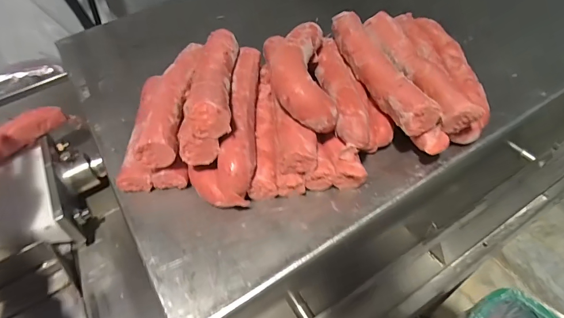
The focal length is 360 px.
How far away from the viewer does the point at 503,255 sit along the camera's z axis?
1.414m

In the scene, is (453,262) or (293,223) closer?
(293,223)

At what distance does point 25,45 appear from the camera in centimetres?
138.2

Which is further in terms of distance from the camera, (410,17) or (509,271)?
(509,271)

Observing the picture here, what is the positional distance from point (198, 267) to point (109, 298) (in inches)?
5.86

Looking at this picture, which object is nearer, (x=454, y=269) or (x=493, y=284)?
(x=454, y=269)

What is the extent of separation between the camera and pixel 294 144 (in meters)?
0.350

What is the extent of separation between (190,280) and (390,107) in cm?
26.6

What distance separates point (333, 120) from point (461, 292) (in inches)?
49.35

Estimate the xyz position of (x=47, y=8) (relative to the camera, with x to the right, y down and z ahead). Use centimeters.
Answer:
(-89.8, -57.4, 139.1)

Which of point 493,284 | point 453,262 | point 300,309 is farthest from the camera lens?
point 493,284

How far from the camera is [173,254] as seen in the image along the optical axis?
36.2 cm

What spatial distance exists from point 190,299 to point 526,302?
57.9 centimetres

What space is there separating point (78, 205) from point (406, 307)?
0.463m

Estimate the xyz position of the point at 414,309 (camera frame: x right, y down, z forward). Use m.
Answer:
(0.177, 0.200, 0.483)

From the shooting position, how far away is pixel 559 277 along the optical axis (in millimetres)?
1376

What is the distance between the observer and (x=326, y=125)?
356 mm

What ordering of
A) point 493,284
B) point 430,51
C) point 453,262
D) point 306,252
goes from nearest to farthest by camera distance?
point 306,252, point 430,51, point 453,262, point 493,284

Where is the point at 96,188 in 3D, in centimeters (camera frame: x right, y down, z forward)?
(-26.1, 4.2, 51.1)

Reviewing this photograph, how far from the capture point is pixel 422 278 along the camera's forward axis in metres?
0.514

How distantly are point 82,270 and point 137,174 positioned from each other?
0.523 ft

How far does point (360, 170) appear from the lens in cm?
36.6

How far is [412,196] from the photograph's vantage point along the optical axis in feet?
1.260
